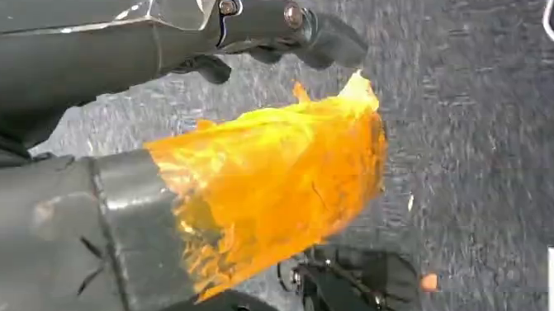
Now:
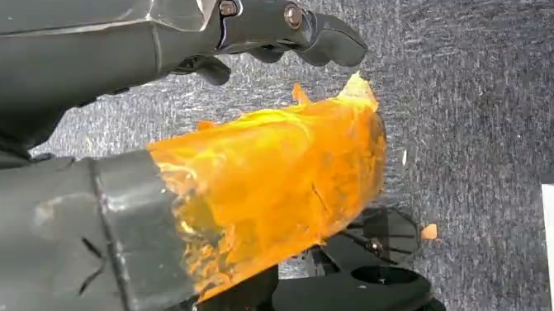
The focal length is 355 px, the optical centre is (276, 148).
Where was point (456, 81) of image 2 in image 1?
[471, 132]
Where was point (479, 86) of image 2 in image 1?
[493, 140]
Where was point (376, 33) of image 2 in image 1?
[394, 74]
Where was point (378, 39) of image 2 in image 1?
[395, 80]
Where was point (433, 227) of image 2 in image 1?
[433, 277]
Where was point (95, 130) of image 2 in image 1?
[97, 135]
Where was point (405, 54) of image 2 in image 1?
[421, 98]
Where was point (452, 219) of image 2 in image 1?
[454, 272]
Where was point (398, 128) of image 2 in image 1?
[407, 172]
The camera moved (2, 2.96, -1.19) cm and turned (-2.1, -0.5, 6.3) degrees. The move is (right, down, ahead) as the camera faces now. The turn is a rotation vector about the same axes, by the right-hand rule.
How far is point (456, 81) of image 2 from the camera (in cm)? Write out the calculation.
In image 1: (471, 132)
Lens distortion: small
Without the rotation = (471, 132) rotated by (2.1, 0.5, -6.3) degrees = (472, 97)
Shift in x = 472 - 456 = 16 px
Pixels from centre = 472 - 276 = 196 px
Depth = (focal length × move right - pixels from centre × move ahead) / shift = (355 × 2 - 196 × (-1.19)) / 16 = (710 - (-233.24)) / 16 = 943.24 / 16 = 59.0 cm
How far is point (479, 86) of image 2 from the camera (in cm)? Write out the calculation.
In image 1: (493, 140)
Lens distortion: small
Without the rotation = (493, 140) rotated by (2.1, 0.5, -6.3) degrees = (495, 103)
Shift in y = 103 - 86 = 17 px
Pixels from centre = 103 - 148 = -45 px
Depth = (focal length × move down - pixels from centre × move ahead) / shift = (355 × 2.96 - (-45) × (-1.19)) / 17 = (1050.8 - 53.55) / 17 = 997.25 / 17 = 58.7 cm
